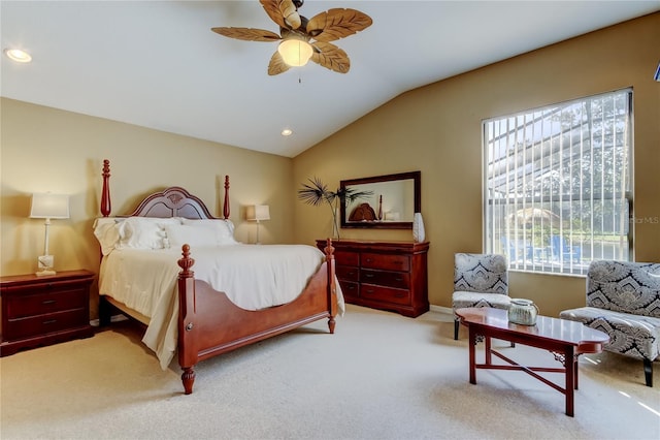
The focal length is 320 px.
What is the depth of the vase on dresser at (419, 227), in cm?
419.9
